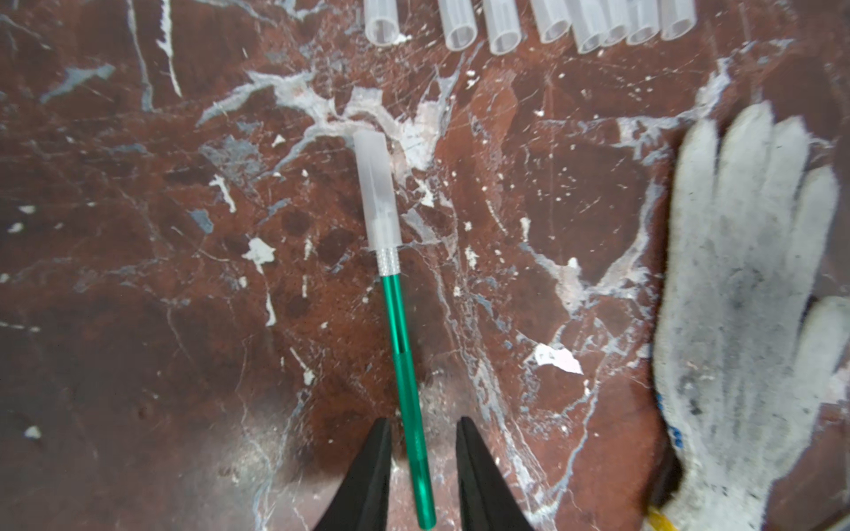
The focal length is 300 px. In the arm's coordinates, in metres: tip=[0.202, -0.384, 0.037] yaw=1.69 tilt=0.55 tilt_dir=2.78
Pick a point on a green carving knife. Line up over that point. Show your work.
Green carving knife: pixel (399, 331)
Where the gripper would land: (409, 406)
Gap right in the image: about -0.004 m
Gap up in the image: about 0.027 m
Image right, in the arm's axes = (cos(yaw), sin(yaw)) = (cos(1.69), sin(1.69)) = (-0.119, 0.993)
Image up, in the arm's axes = (-sin(yaw), cos(yaw)) = (-0.993, -0.119)
Move = gap right * image right + gap up * image up = -0.004 * (-0.119, 0.993) + 0.027 * (-0.993, -0.119) = (-0.026, -0.007) m
Goal = tip + move = (0.202, -0.384) + (-0.026, -0.007) = (0.176, -0.391) m
Distance to move = sqrt((-0.026)^2 + (-0.007)^2) = 0.027 m
Lined up already (within 0.02 m)? 0.027 >= 0.02, so no
